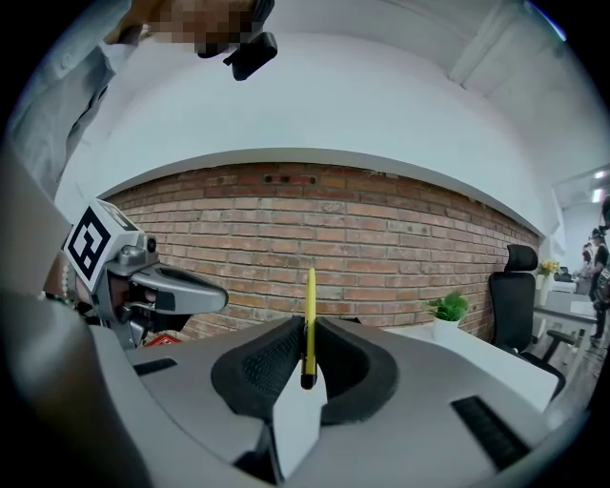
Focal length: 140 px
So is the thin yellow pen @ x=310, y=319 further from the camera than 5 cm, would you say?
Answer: yes
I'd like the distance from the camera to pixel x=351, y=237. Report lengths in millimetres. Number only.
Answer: 580
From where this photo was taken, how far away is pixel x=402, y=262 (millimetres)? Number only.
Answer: 569
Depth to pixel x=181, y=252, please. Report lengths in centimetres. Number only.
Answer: 59.4
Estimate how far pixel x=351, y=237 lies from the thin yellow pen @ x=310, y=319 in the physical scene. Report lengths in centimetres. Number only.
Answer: 50.7
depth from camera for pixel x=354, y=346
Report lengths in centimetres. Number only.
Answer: 6.0
